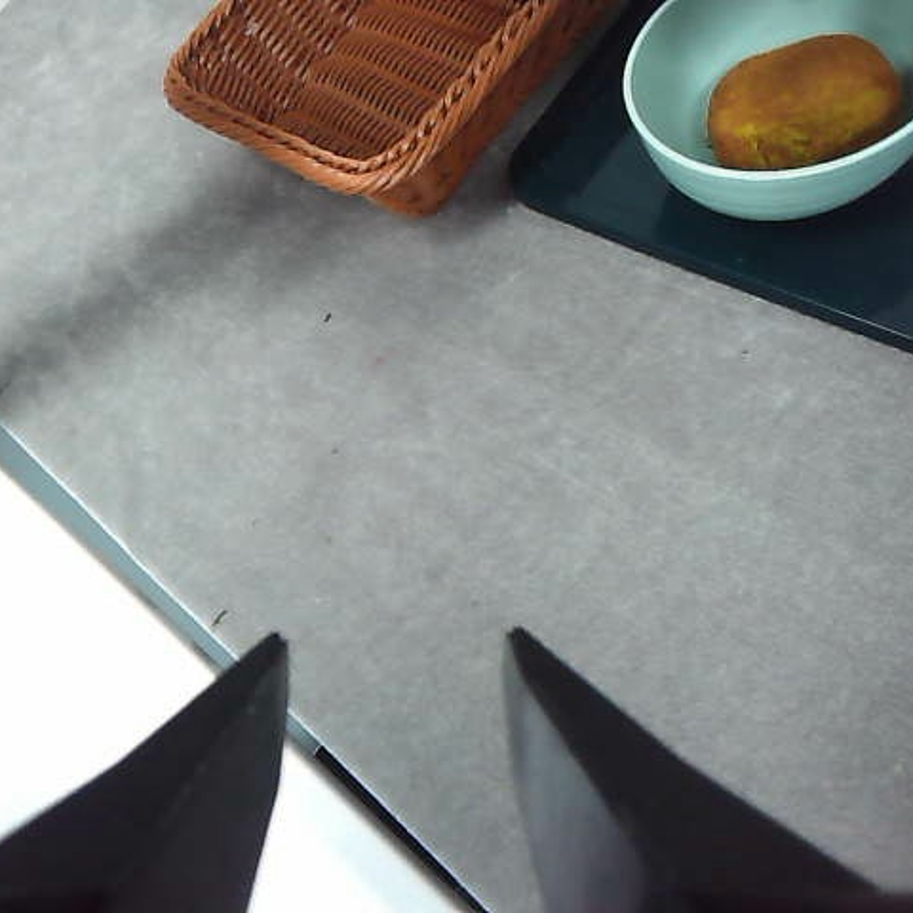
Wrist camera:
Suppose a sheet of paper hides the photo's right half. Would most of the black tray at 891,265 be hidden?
Yes
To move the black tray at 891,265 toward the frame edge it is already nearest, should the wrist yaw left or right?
Left
